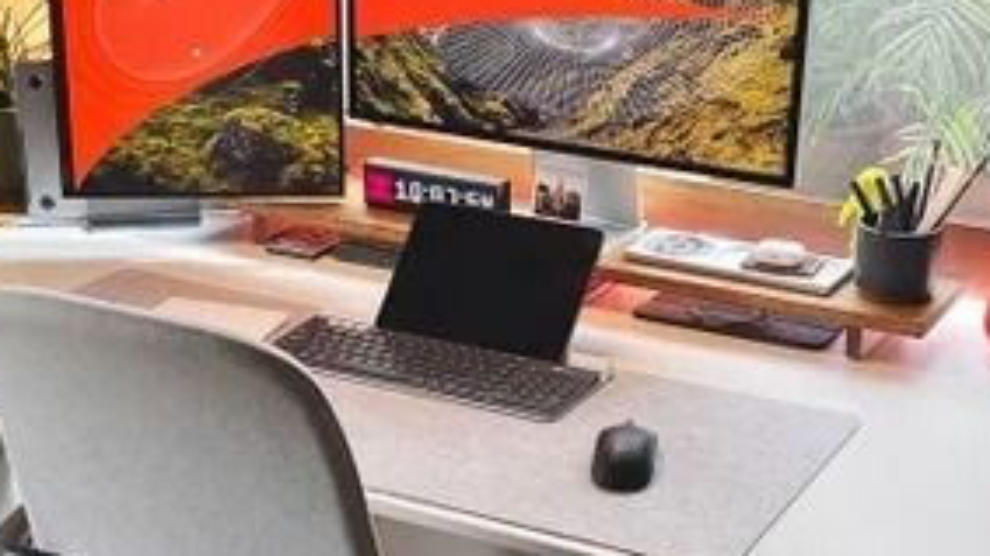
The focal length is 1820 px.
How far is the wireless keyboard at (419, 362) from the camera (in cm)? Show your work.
Edges: (276, 333), (587, 399)
Physical size ≈ 36.3 cm
Size in the image = sqrt((587 - 276)^2 + (399 - 333)^2) = 318 px
Depth = focal length * physical size / size in the image = 1820 * 36.3 / 318 = 207.8 cm
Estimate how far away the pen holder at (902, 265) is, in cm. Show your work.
Edges: (853, 265), (936, 265)
Physical size ≈ 9.8 cm
Size in the image = 936 - 853 = 83 px
Depth = focal length * physical size / size in the image = 1820 * 9.8 / 83 = 214.9 cm
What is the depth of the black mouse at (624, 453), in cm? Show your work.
Edges: (625, 421), (625, 495)
Physical size ≈ 7.4 cm
Size in the image = 495 - 421 = 74 px
Depth = focal length * physical size / size in the image = 1820 * 7.4 / 74 = 182.0 cm
